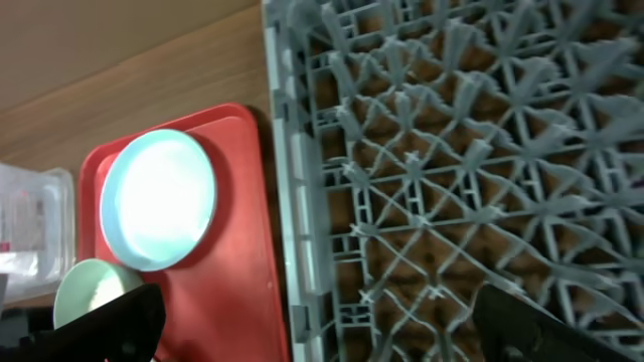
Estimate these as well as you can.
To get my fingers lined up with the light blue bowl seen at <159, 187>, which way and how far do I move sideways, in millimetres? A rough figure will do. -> 218 mm left
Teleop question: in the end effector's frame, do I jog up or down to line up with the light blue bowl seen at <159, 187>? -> Down
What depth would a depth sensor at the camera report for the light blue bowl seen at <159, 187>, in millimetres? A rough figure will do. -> Approximately 441 mm
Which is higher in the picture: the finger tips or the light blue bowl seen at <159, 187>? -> The light blue bowl seen at <159, 187>
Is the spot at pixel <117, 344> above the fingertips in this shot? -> No
